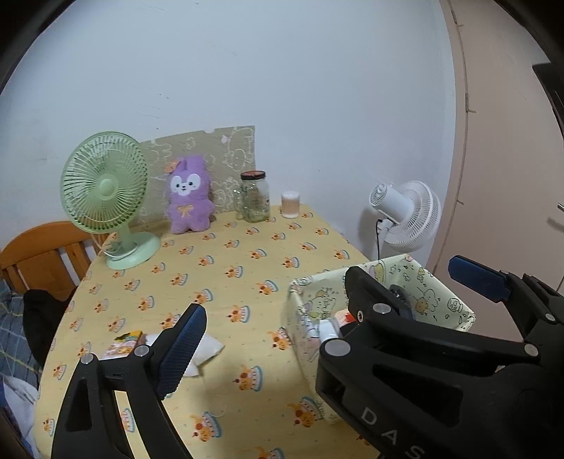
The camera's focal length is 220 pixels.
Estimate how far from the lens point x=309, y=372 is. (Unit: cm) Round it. 20cm.
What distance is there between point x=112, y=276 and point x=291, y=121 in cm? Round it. 68cm.
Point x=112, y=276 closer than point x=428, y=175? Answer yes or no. Yes.
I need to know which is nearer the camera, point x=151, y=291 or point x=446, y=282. Point x=151, y=291.
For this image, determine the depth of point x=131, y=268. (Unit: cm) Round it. 43cm.
